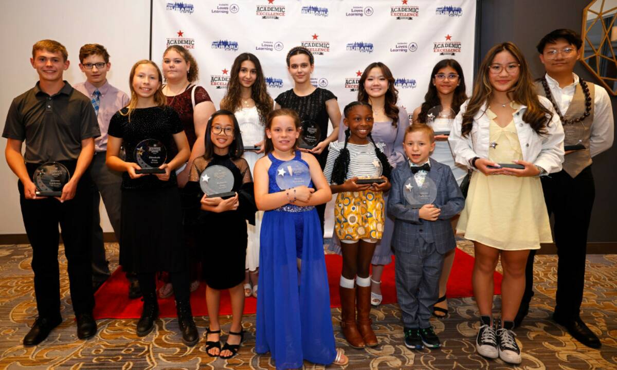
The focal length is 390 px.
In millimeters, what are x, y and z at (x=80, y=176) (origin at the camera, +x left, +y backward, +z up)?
(1593, -2695, 63)

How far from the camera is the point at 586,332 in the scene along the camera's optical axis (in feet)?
9.01

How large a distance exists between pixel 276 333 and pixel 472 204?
1526mm

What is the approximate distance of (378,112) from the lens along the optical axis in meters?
3.06

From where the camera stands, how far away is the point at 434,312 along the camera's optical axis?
3.13 m

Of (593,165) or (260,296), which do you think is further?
(593,165)

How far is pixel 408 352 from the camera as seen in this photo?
2.59 meters

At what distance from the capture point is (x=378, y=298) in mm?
3314

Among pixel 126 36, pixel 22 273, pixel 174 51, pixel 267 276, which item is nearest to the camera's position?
pixel 267 276

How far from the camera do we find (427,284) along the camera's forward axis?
2.63 m

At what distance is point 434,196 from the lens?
2521 millimetres

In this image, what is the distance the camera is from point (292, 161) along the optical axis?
229cm

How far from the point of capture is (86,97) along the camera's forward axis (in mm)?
2826

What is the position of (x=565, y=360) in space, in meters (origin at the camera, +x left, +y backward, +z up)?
(-1.67, -2.52, -1.14)

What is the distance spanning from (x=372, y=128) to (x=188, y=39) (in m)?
3.06

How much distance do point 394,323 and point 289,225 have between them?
4.33 ft

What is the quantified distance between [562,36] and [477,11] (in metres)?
2.70

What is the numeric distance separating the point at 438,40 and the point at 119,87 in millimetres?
4187

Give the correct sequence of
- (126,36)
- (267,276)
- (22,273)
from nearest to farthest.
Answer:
(267,276) < (22,273) < (126,36)

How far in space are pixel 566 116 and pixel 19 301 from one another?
15.3 feet

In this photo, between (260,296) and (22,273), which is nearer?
(260,296)

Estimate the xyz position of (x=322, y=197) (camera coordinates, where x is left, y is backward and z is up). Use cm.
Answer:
(-9, -233, -7)

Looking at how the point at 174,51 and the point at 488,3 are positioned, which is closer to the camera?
the point at 174,51
